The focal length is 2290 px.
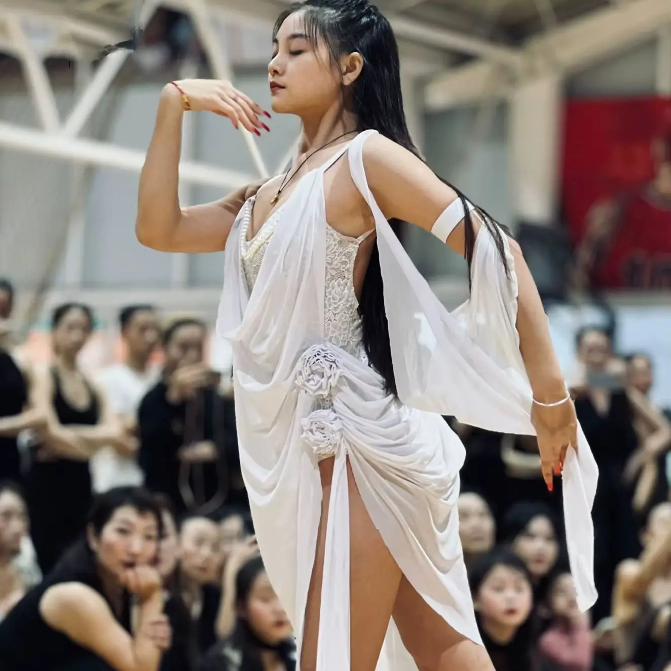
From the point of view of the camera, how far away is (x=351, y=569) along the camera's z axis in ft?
11.6

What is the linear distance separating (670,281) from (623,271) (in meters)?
0.39

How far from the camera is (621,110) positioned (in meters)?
15.1

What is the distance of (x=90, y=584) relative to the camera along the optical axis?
5.83 m

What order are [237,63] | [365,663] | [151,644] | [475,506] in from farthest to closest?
[237,63]
[475,506]
[151,644]
[365,663]

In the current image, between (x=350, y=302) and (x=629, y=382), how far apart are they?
18.3 feet

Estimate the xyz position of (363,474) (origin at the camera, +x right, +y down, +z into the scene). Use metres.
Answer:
(0.04, 0.22, 3.56)

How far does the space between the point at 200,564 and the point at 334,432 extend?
383cm

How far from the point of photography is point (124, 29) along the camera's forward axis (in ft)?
26.5

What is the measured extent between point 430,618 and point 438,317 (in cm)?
49

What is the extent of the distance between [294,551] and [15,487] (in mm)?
3464

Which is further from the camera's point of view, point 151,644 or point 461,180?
point 461,180

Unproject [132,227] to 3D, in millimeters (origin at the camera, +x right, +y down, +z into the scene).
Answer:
(-1466, -778, 16553)

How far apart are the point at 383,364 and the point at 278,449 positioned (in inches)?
8.6

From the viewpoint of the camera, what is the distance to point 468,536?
718 centimetres

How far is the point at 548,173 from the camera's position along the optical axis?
15.2 metres

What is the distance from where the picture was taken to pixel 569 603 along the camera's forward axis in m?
7.07

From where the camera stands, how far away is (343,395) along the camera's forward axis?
141 inches

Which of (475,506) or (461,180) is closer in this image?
(475,506)

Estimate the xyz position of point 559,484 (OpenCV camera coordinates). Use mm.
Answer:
(841, 558, 8600)

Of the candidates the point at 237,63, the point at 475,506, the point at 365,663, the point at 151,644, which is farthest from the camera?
the point at 237,63

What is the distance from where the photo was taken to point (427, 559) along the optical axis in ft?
11.8

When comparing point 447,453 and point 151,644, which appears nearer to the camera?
point 447,453
